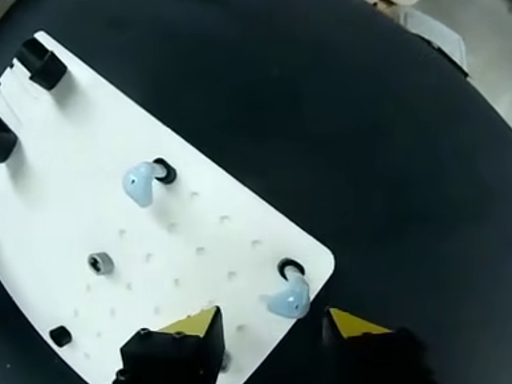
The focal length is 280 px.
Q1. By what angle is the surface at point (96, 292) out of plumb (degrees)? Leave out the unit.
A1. 89

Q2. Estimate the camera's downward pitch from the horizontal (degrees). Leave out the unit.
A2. 81

